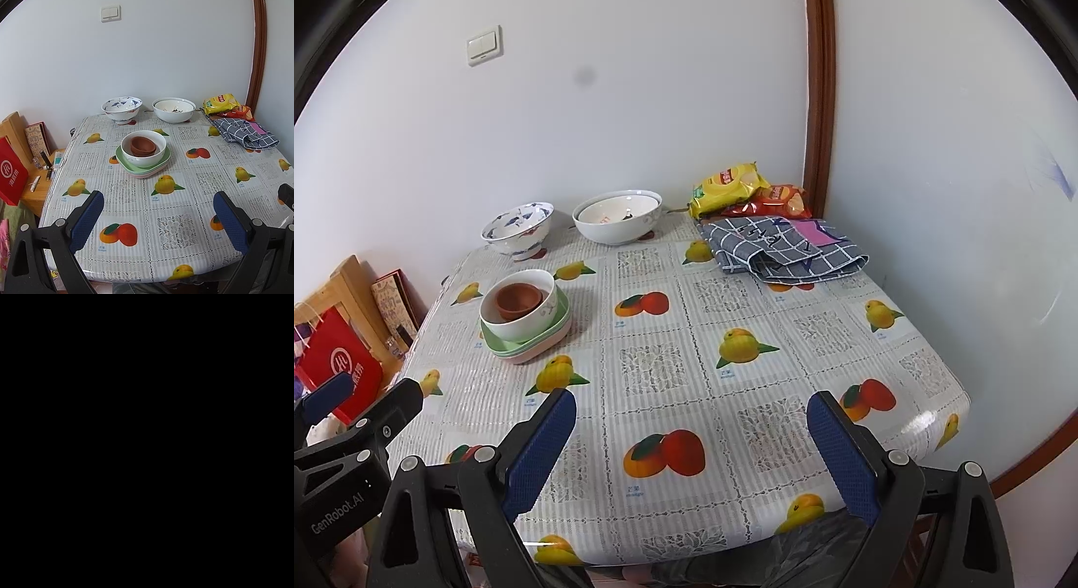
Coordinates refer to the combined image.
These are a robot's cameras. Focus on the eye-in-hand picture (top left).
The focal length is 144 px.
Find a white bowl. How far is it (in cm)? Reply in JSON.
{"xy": [144, 161], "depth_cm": 34.8}
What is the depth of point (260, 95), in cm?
66.8
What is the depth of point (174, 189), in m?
0.36
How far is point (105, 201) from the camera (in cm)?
32.2
